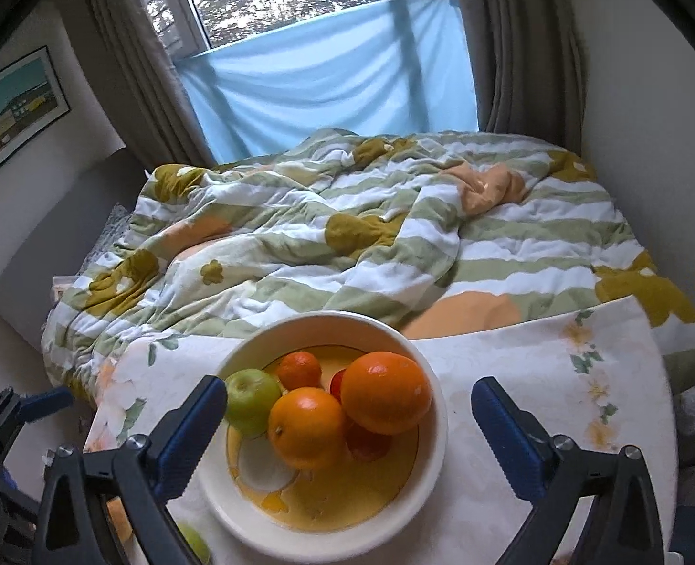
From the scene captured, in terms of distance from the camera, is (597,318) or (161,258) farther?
(161,258)

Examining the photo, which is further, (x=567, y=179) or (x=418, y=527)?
(x=567, y=179)

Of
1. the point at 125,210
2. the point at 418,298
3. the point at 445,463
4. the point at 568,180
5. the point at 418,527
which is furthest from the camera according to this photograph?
the point at 125,210

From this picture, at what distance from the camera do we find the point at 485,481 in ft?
0.507

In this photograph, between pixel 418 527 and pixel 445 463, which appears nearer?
pixel 418 527

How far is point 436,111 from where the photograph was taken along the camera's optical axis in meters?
1.113

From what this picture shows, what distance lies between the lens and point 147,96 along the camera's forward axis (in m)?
0.916

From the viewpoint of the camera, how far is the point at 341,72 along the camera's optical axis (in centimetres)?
104.4

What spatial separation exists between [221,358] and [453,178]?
0.628 metres

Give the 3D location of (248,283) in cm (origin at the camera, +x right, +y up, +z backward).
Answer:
(-22.7, -0.1, -64.7)

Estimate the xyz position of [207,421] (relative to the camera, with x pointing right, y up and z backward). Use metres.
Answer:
(-0.049, -0.048, -0.086)

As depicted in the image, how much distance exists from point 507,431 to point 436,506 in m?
0.135

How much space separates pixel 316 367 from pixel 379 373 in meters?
0.071

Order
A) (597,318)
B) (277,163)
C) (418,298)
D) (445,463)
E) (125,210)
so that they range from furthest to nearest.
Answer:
(125,210), (277,163), (418,298), (597,318), (445,463)

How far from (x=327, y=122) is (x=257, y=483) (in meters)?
1.376

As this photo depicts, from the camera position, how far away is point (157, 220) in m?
0.890

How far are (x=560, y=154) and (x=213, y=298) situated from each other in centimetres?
110.7

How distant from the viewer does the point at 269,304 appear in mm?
573

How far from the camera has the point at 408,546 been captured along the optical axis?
13.6 cm

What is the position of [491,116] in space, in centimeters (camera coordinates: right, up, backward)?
(58.6, 68.8, -95.8)

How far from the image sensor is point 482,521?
0.135m

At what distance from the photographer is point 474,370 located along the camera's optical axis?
219mm

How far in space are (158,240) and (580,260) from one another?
1.109 m
